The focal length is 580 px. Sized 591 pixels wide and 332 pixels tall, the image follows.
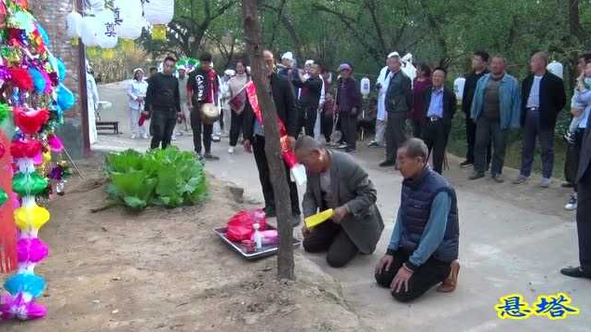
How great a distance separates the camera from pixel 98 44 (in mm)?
8734

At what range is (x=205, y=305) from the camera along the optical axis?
3.86 meters

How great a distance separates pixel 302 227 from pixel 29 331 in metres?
2.59

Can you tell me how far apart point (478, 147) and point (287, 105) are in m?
3.57

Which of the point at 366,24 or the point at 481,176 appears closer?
the point at 481,176

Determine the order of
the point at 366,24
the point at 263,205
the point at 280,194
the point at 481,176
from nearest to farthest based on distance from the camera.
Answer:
the point at 280,194 → the point at 263,205 → the point at 481,176 → the point at 366,24

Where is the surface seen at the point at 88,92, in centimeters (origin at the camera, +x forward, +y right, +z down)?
(1220, -436, -155)

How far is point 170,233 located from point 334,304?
7.67 ft

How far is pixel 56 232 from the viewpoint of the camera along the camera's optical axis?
18.9 feet

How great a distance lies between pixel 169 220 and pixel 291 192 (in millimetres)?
1329

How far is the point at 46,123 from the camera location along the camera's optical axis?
3985 mm

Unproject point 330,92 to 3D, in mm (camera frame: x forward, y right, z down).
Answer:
(12877, 788, -1638)

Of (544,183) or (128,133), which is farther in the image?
(128,133)

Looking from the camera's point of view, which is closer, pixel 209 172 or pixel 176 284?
pixel 176 284

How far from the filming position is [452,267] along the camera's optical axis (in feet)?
14.4

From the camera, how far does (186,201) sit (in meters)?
6.29

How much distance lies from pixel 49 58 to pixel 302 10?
12.8m

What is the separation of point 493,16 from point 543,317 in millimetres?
8324

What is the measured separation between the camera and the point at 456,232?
14.0 feet

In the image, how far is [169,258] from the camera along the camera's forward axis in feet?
16.1

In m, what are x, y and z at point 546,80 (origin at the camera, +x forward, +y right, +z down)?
(7.53, 3.27, -1.12)

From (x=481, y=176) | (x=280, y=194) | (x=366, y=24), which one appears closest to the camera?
(x=280, y=194)

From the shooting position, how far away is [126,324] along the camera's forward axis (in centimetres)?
367
